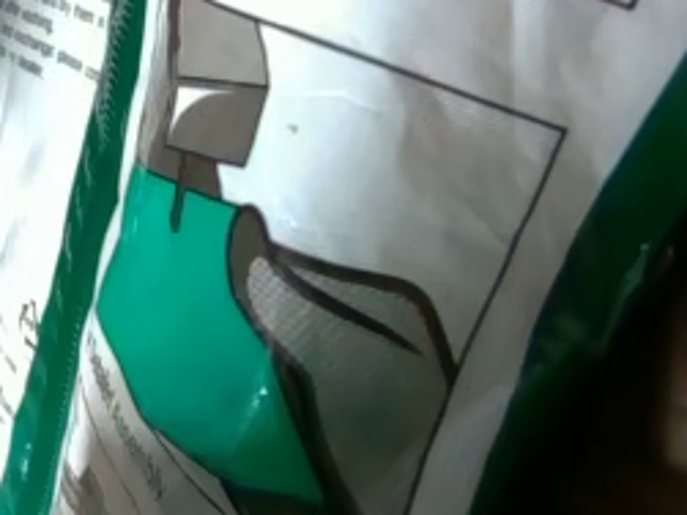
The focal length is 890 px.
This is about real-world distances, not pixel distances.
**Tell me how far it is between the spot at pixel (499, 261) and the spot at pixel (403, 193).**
As the crow flies, the spot at pixel (499, 261) to the spot at pixel (403, 193) is 0.9 centimetres.

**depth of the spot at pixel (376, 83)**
The depth of the spot at pixel (376, 83) is 7.4 centimetres.

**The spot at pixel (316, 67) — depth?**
In camera coordinates, the spot at pixel (316, 67) has a depth of 7.6 centimetres.

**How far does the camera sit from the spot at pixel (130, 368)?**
The estimated depth of the spot at pixel (130, 368) from the camera is 8.9 centimetres.

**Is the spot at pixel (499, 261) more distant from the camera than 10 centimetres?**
no

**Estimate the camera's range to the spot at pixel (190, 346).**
The camera is separated from the spot at pixel (190, 346) by 8.4 centimetres.

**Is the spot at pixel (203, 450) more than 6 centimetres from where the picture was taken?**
yes

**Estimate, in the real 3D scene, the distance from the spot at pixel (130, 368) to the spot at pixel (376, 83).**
Measured in 3D, the distance from the spot at pixel (130, 368) to the spot at pixel (376, 83) is 3.8 centimetres.

